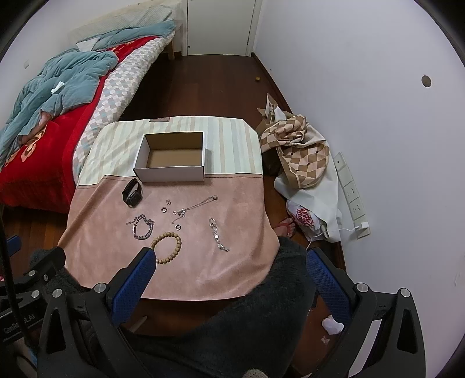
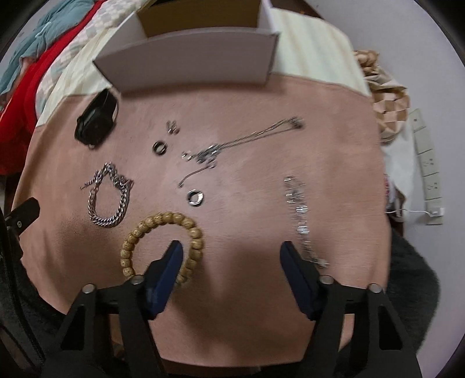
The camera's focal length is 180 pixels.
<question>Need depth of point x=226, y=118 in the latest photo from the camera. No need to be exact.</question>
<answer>158 millimetres.</answer>
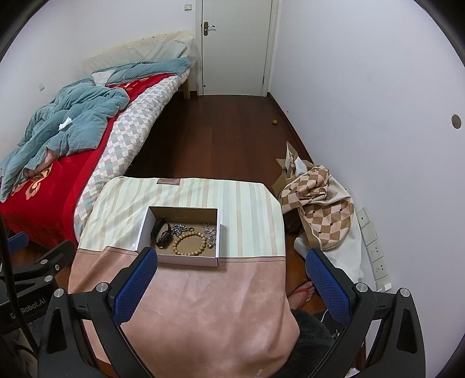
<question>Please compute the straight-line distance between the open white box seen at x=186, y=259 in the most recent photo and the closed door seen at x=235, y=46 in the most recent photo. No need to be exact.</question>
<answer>2292 millimetres.</answer>
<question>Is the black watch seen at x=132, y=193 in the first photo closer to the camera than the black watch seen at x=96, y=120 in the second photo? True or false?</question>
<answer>False.</answer>
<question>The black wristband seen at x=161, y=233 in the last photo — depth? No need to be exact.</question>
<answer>436 millimetres.</answer>
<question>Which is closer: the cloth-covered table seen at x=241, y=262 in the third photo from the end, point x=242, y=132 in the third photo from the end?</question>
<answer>The cloth-covered table seen at x=241, y=262 in the third photo from the end.</answer>
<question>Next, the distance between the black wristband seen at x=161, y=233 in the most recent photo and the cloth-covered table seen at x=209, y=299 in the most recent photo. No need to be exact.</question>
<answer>207 millimetres.</answer>
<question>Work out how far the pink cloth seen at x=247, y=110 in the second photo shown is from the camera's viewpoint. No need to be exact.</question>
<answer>160 millimetres.</answer>
